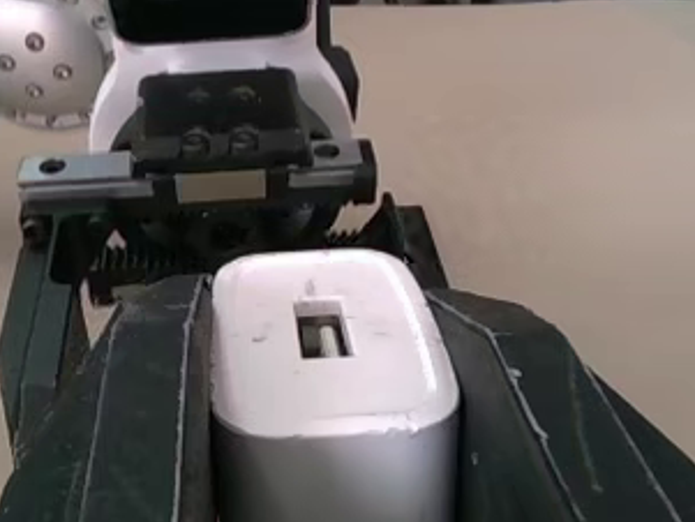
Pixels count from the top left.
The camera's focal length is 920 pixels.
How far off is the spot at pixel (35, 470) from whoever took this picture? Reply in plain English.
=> 2.4in or so.
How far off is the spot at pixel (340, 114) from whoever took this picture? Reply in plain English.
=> 8.4in or so.
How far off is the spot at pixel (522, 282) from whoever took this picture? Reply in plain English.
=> 13.0in or so.
